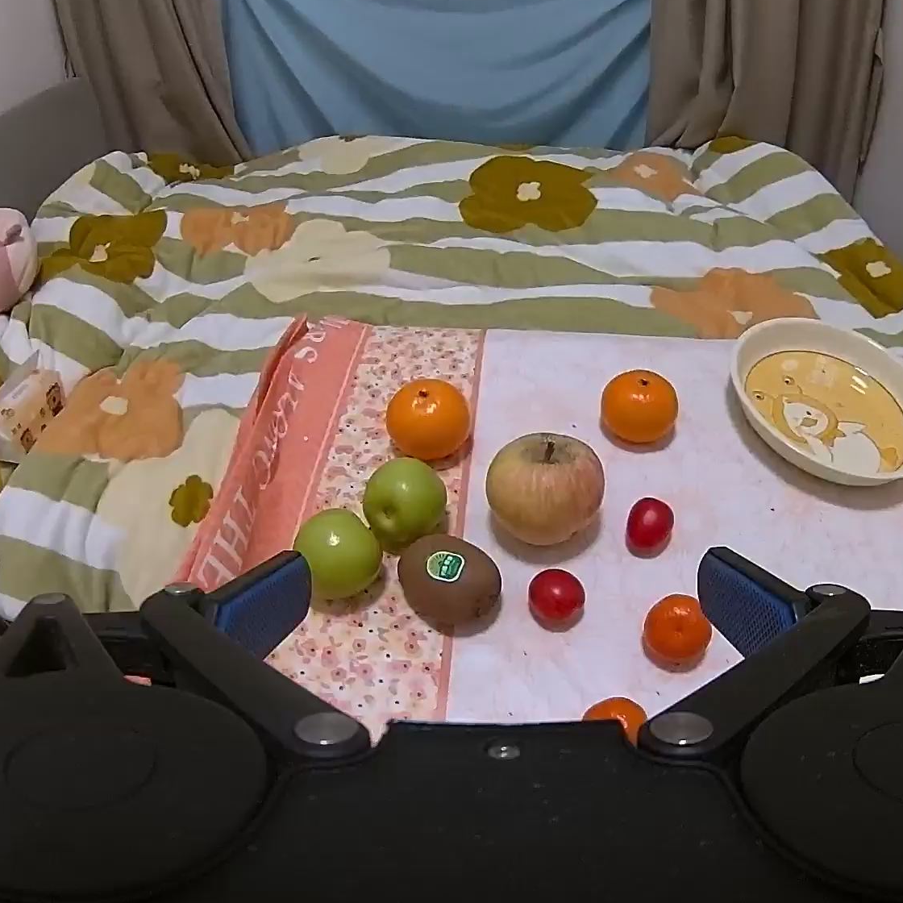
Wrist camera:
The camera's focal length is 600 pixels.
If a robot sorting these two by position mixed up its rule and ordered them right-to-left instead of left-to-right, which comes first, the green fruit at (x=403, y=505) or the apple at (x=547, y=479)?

The apple.

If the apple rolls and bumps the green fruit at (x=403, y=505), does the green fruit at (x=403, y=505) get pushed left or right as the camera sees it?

Left.

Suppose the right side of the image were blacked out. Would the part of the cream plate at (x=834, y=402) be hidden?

Yes.

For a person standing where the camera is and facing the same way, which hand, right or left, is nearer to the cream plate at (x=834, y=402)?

Right.

